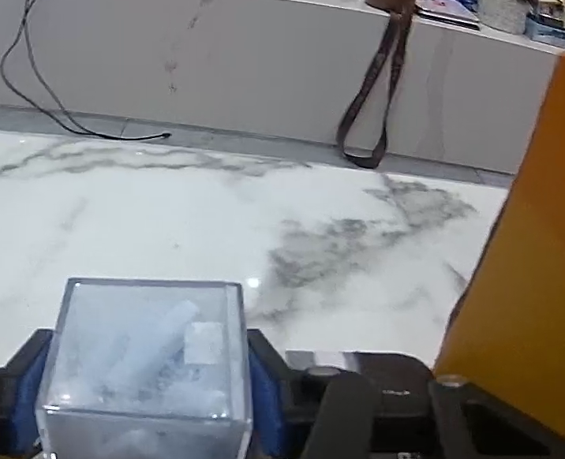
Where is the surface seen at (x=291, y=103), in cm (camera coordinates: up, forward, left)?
(25.2, 118.2, -2.2)

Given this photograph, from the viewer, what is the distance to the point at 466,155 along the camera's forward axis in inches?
49.18

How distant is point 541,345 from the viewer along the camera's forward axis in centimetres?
13.1

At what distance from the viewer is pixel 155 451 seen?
0.11 m

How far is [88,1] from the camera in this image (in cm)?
104.8

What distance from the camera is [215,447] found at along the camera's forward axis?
0.350 feet

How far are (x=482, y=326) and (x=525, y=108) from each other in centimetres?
116.8

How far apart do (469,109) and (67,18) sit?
2.771 feet

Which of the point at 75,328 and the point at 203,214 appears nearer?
the point at 75,328

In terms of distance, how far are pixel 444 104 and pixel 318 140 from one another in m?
0.28

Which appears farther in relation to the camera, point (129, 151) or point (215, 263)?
point (129, 151)

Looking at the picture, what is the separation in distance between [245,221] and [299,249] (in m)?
0.03

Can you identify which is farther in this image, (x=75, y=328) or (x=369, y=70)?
(x=369, y=70)

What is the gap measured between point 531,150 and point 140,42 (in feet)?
3.54

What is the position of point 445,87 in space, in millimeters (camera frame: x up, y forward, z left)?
(282, 1166, -344)

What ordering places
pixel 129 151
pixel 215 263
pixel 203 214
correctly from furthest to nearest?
pixel 129 151, pixel 203 214, pixel 215 263

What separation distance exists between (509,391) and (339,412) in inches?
3.01

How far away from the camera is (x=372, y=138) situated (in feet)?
4.02

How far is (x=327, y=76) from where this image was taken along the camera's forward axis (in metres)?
1.15

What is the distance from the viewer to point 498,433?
0.271 ft

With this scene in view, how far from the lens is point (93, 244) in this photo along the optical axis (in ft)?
0.74

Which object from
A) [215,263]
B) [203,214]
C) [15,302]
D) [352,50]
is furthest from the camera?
[352,50]

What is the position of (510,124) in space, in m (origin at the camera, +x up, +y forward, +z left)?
(0.218, 1.207, -0.504)
